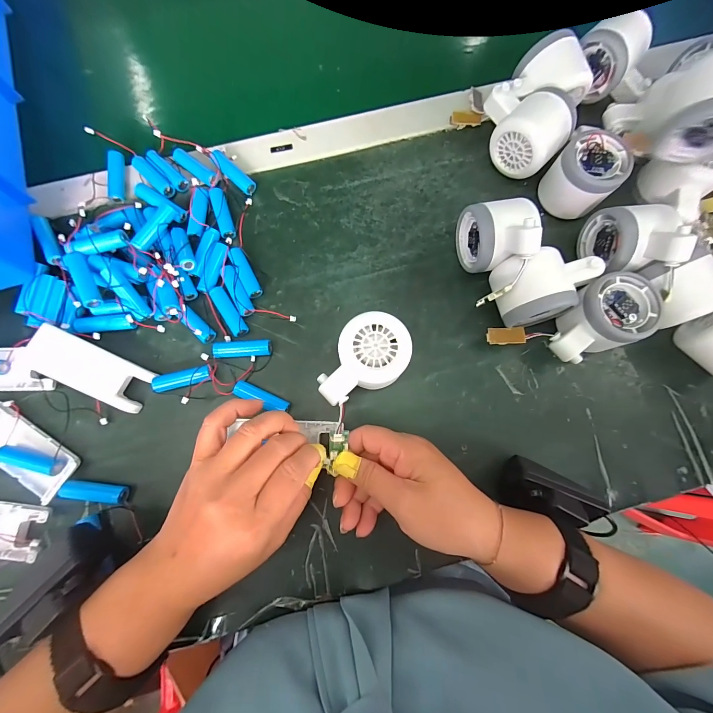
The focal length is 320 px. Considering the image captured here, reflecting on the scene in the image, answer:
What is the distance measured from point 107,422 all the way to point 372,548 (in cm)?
25.7

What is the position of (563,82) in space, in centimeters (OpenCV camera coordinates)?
(19.2, -25.4, 29.7)

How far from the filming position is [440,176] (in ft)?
1.114

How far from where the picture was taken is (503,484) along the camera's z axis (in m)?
0.275

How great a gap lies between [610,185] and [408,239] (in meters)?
0.183

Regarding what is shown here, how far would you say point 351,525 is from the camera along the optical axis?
24.7 cm

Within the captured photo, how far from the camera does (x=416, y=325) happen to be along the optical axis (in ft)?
1.016

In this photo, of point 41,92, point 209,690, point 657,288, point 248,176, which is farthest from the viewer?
point 41,92

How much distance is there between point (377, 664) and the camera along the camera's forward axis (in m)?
0.202

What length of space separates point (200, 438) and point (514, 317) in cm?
26.6

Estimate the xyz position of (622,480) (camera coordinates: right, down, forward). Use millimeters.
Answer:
(232, 108, 279)

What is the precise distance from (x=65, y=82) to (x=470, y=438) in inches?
24.29

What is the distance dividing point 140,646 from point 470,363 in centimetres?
31.2

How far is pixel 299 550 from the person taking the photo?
270 mm

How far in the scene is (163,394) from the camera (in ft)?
0.968

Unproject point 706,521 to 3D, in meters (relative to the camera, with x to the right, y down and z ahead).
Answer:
(0.889, 0.419, 0.814)

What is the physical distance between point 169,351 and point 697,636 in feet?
1.439

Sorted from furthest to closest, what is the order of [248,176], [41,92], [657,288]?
[41,92] → [248,176] → [657,288]

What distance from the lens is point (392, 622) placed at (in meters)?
0.230

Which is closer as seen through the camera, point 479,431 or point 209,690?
point 209,690

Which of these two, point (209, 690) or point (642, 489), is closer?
point (209, 690)

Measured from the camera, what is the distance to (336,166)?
340 mm

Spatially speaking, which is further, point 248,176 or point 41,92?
point 41,92
